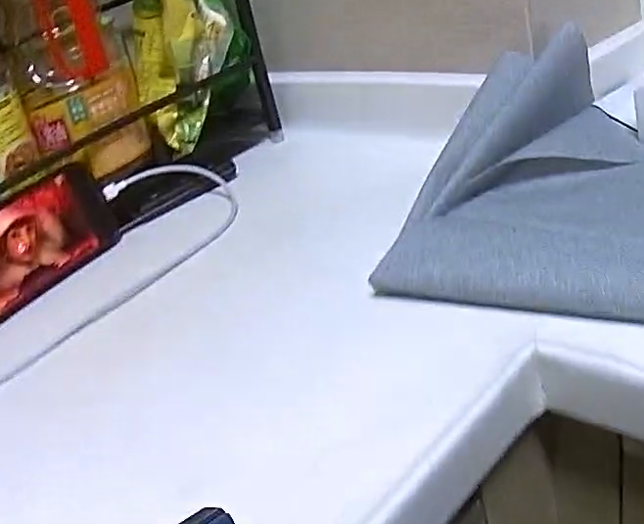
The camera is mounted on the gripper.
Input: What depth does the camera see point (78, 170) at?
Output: It's roughly 23.4 inches from the lens.
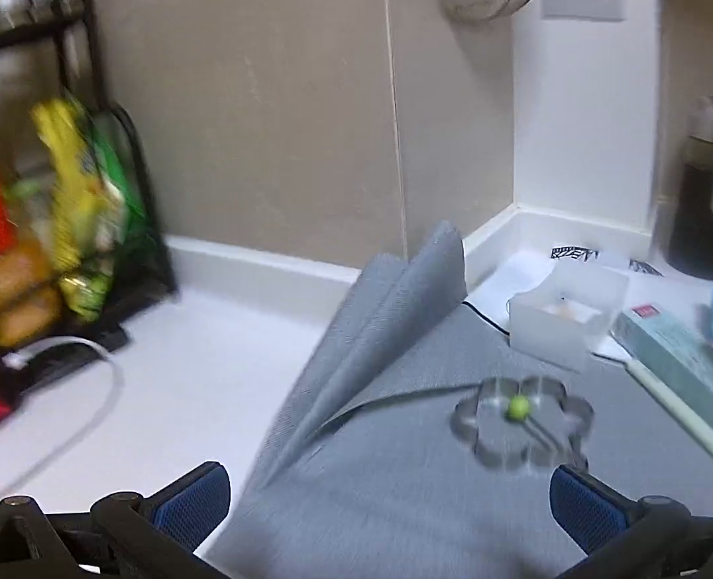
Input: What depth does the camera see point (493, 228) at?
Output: It's roughly 18.4 inches from the lens.
